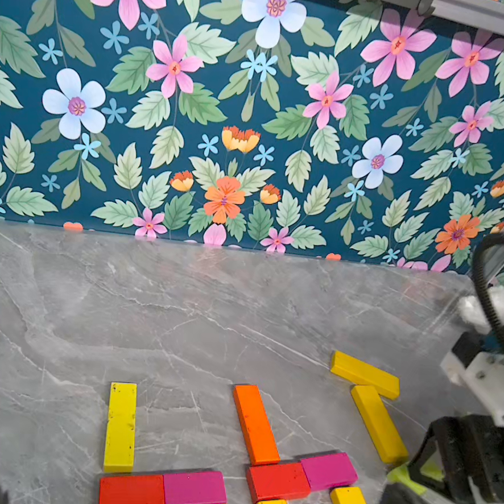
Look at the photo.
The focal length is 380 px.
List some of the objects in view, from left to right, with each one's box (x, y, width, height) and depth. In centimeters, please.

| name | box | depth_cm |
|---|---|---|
| yellow wooden block | [104, 382, 33, 91] | 37.6 |
| orange wooden block | [234, 385, 46, 80] | 42.4 |
| red wooden block | [247, 462, 64, 42] | 39.4 |
| magenta wooden block | [300, 452, 58, 39] | 41.1 |
| yellow wooden block | [331, 351, 69, 48] | 53.1 |

